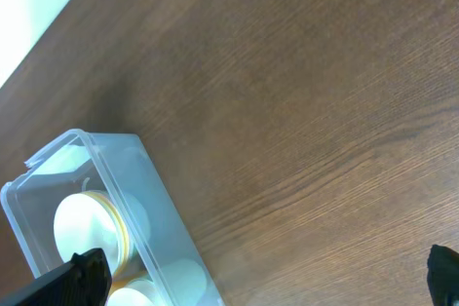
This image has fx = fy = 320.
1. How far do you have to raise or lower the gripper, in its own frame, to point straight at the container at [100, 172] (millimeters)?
97 mm down
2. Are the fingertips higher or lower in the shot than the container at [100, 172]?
lower
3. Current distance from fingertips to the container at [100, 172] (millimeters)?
311 mm
